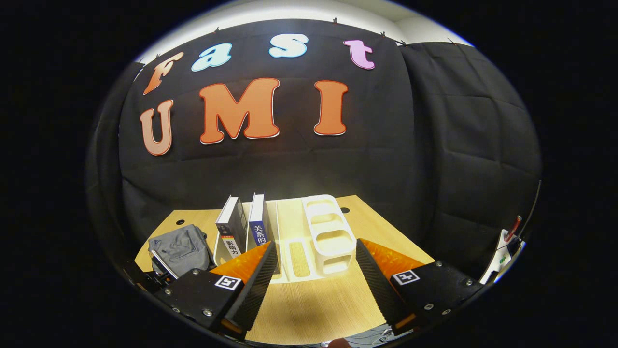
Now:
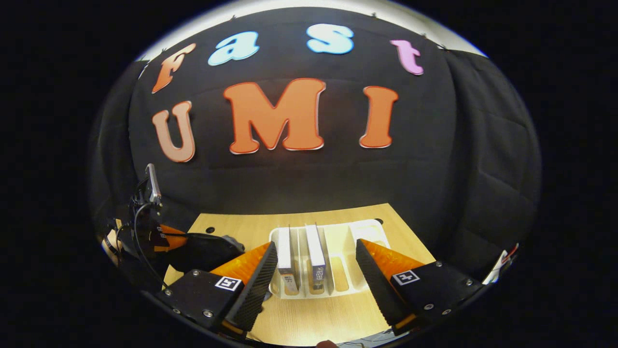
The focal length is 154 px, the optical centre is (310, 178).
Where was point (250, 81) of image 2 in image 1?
[221, 83]
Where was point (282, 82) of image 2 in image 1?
[245, 82]
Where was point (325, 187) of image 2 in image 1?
[285, 175]
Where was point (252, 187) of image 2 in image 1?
[218, 177]
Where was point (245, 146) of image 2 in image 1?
[212, 136]
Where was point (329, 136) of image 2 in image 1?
[285, 125]
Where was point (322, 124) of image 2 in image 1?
[277, 115]
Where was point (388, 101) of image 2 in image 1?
[338, 93]
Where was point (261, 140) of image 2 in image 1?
[226, 130]
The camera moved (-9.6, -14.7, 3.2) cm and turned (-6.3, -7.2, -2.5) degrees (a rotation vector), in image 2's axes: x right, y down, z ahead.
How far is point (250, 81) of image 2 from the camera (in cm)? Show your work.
Match in image 1: (221, 83)
Lens distortion: too large to triangulate
Depth by eye ≈ 41.1 cm
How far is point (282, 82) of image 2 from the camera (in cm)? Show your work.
Match in image 1: (245, 82)
Lens distortion: too large to triangulate
Depth by eye ≈ 43.2 cm
